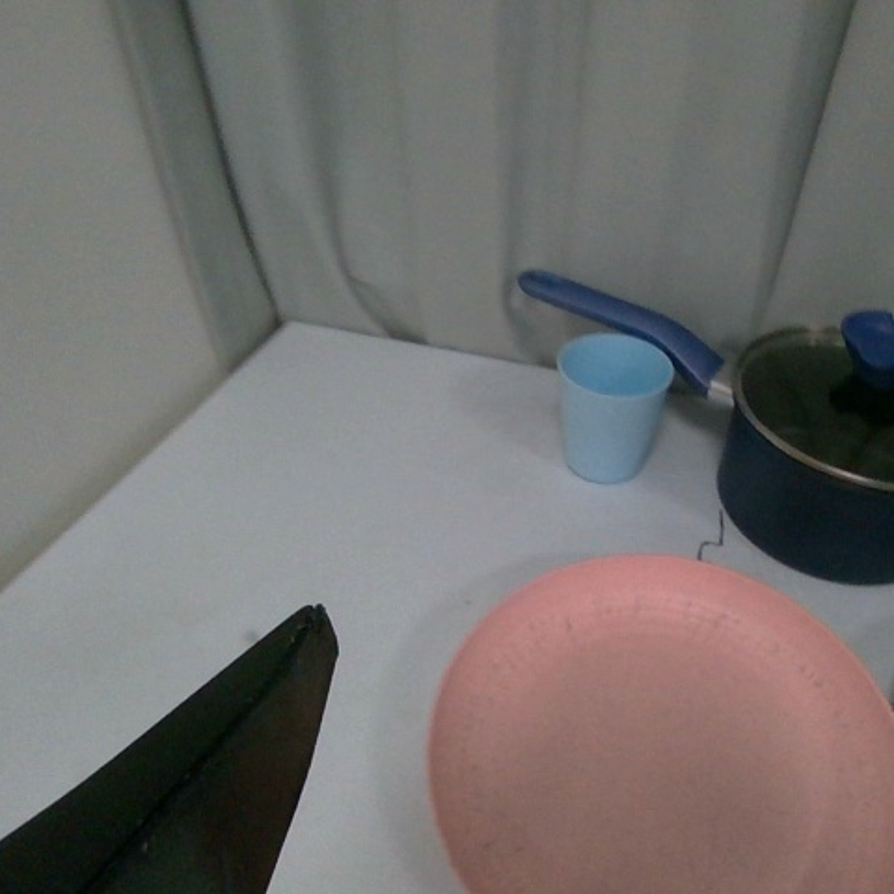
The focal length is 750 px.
- Which way and how far, horizontally and vertically, to line the fingers up with the pink plate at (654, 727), in centimetres? Just the number. Positive means right and up.
= (4.3, -23.9)
- What's the depth of the pink plate in this frame, in centimetres? Just the number.
= 37.9
